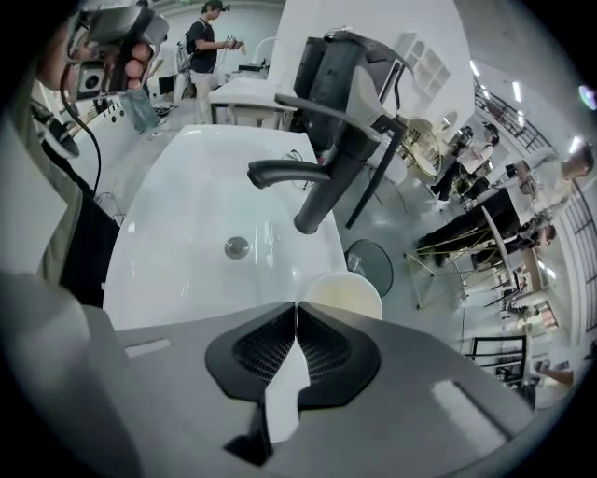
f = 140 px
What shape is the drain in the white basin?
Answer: The drain is round.
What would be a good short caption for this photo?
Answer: Gripper at a sink in a busy workshop
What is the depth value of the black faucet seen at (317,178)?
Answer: 0.141 m
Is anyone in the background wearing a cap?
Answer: Yes, a person standing near the top left is wearing a dark cap.
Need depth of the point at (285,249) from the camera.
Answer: 0.230 m
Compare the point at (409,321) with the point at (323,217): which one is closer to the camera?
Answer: the point at (323,217)
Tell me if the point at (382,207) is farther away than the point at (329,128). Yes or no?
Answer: yes
